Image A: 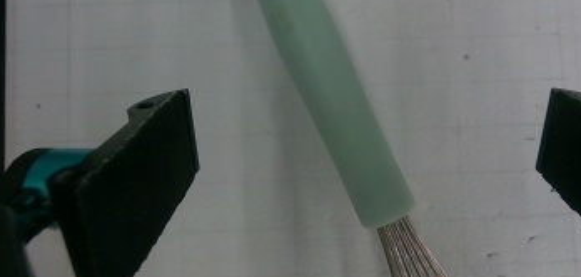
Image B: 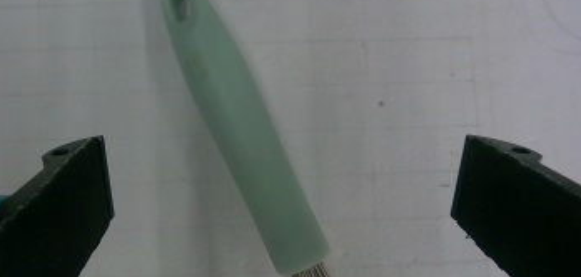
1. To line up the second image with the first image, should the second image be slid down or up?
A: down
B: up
B
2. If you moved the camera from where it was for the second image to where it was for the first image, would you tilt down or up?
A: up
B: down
B
